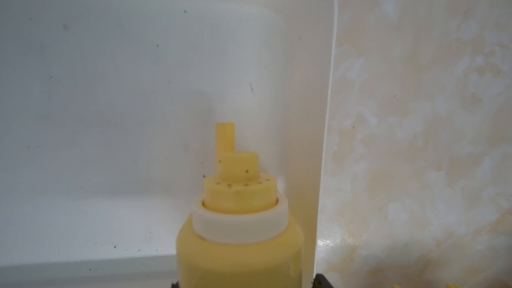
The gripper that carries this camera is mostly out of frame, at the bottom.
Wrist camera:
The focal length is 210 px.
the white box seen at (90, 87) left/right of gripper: left
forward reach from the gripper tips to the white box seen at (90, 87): 0.062 meters
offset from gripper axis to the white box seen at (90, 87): left 0.093 meters and up 0.075 meters
